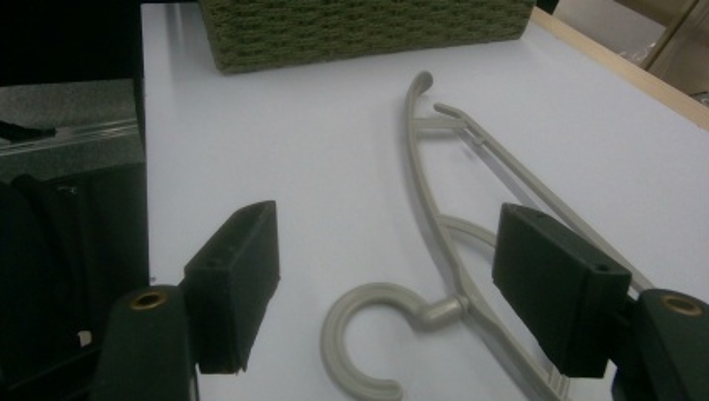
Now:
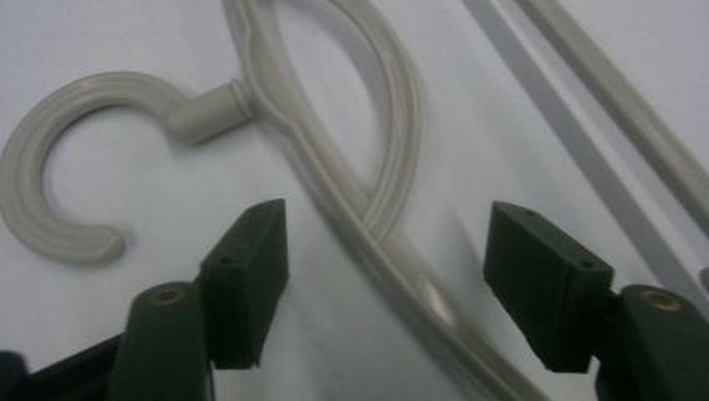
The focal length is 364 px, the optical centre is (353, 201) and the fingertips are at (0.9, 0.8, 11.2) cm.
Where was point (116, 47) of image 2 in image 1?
[369, 265]
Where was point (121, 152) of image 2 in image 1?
[385, 333]
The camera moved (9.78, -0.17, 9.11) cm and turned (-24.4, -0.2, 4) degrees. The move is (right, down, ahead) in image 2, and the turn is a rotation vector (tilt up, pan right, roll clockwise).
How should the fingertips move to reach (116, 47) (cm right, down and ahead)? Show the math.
Same point in image 1: (369, 265)
Lens distortion: small
Without the rotation = (369, 265) rotated by (24.4, 0.2, -4) degrees = (370, 106)
Disparity in x = 370 − 116 = 254 px
Pixels from centre = 370 − 353 = 17 px
Depth = (focal length × move right − pixels from centre × move ahead) / disparity = (364 × 9.78 − 17 × 9.11) / 254 = (3559.92 − 154.87) / 254 = 3405.05 / 254 = 13.4 cm
Right of the camera = (x − centre x) × depth / focal length = (116 − 353) × 13.4 / 364 = -8.7 cm
Down from the camera = (y − centre y) × depth / focal length = (47 − 201) × 13.4 / 364 = -5.7 cm
From the fingertips = (right, down, depth) − fingertips = (-8.7, -5.7, 13.4) − (0.9, 0.8, 11.2) = (-9.6, -6.5, 2.2) cm
Between the fingers? no
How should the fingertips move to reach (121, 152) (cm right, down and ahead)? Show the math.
Same point in image 1: (385, 333)
Lens distortion: small
Without the rotation = (385, 333) rotated by (24.4, 0.2, -4) degrees = (388, 170)
Disparity in x = 388 − 121 = 267 px
Pixels from centre = 388 − 353 = 35 px
Depth = (focal length × move right − pixels from centre × move ahead) / disparity = (364 × 9.78 − 35 × 9.11) / 267 = (3559.92 − 318.85) / 267 = 3241.07 / 267 = 12.1 cm
Right of the camera = (x − centre x) × depth / focal length = (121 − 353) × 12.1 / 364 = -7.7 cm
Down from the camera = (y − centre y) × depth / focal length = (152 − 201) × 12.1 / 364 = -1.6 cm
From the fingertips = (right, down, depth) − fingertips = (-7.7, -1.6, 12.1) − (0.9, 0.8, 11.2) = (-8.6, -2.4, 0.9) cm
Between the fingers? no
